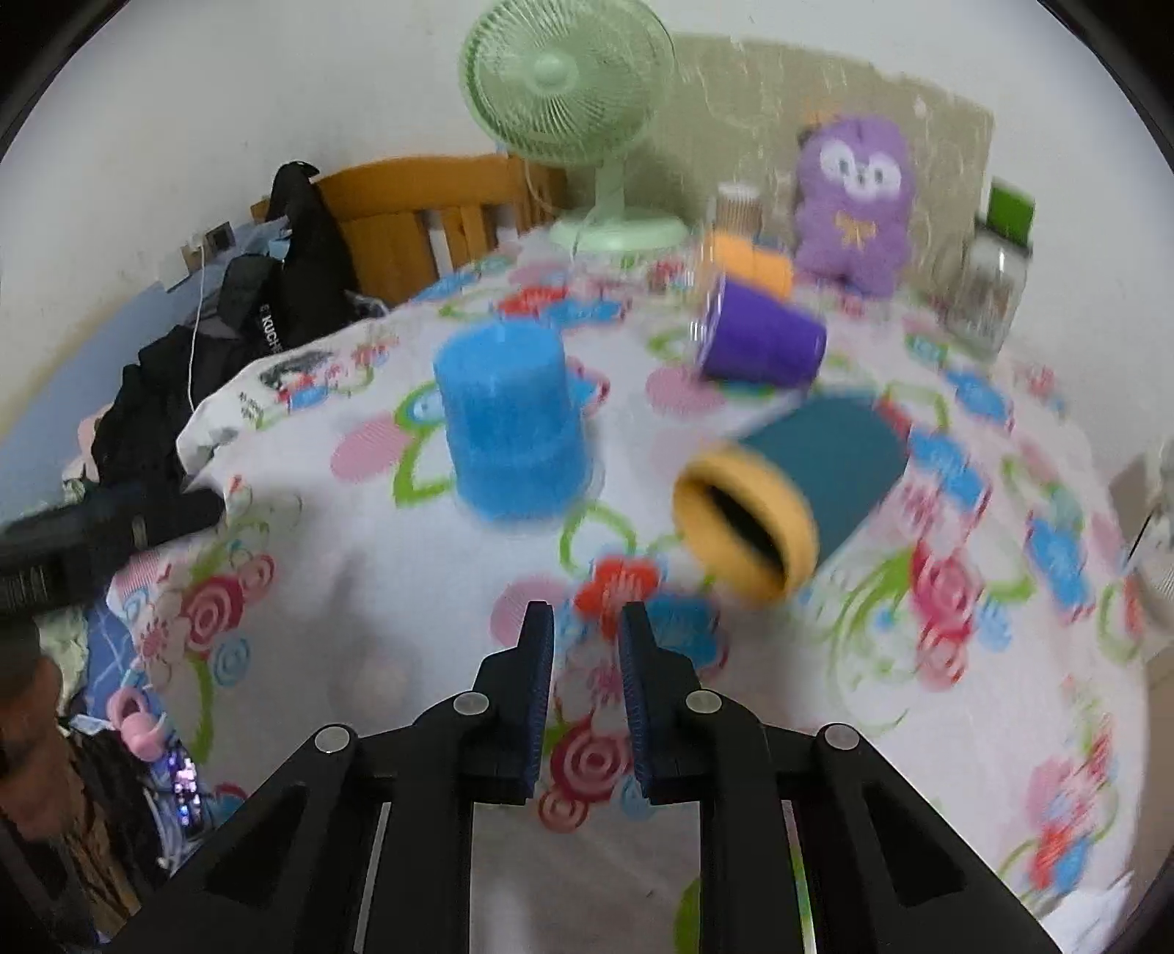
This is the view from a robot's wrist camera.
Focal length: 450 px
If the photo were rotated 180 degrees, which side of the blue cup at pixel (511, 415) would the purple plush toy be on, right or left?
left
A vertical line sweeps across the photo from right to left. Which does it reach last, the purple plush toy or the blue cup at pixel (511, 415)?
the blue cup
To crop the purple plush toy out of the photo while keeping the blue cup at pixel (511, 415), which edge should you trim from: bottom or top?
top
